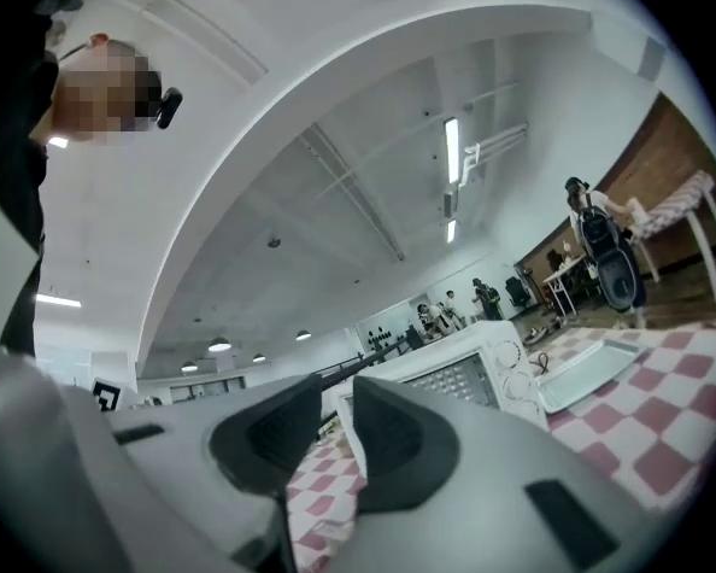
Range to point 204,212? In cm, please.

89.0 cm

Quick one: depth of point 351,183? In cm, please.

270.8 cm

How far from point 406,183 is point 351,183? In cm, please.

120.8 cm

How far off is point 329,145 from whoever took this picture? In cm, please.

197.3 cm

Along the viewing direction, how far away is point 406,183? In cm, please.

322.1 cm

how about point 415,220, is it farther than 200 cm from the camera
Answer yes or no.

yes

